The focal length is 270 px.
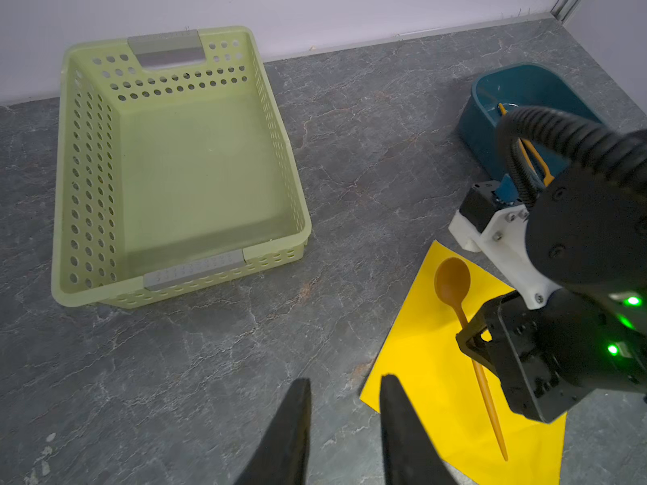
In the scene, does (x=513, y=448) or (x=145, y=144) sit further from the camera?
(x=145, y=144)

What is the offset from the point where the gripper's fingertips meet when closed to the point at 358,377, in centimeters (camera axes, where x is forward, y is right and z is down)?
(19.4, 3.2, 8.3)

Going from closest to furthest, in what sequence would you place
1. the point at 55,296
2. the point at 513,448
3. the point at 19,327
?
the point at 55,296, the point at 513,448, the point at 19,327

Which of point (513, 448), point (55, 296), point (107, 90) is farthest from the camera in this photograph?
point (107, 90)

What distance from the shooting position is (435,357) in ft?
0.974

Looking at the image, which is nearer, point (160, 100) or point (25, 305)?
point (25, 305)

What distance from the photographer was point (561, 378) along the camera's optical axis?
0.162 meters

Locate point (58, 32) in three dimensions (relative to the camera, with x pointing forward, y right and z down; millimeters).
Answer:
(376, -343, -256)

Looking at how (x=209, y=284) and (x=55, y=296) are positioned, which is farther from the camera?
(x=209, y=284)

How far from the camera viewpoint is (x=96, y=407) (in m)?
0.274

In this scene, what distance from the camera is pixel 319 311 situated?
31.2 centimetres

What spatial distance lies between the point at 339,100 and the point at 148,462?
1.541 feet

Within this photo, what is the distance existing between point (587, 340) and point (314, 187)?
303mm

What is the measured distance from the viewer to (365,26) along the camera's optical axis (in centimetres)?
49.2

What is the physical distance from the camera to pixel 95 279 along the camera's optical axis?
270 millimetres

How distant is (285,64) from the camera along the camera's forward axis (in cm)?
45.5

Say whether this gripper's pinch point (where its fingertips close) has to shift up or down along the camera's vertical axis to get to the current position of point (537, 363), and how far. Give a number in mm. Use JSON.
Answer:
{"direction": "down", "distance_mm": 20}

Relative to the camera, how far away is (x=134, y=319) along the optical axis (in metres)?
0.304

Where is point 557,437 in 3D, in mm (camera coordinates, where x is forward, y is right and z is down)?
(273, 245, 191)

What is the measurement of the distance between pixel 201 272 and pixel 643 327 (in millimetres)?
261

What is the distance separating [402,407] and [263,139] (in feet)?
1.237

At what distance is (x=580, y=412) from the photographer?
28.3 cm

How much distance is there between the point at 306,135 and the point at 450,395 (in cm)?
36.0

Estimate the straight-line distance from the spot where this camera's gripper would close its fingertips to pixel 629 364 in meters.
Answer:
0.149

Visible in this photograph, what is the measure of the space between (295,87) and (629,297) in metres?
0.457

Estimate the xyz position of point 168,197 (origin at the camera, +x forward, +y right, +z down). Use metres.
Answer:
(0.353, -0.191, -0.052)

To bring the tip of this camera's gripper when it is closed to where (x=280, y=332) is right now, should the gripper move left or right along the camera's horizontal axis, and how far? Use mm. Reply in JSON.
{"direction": "left", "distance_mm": 52}
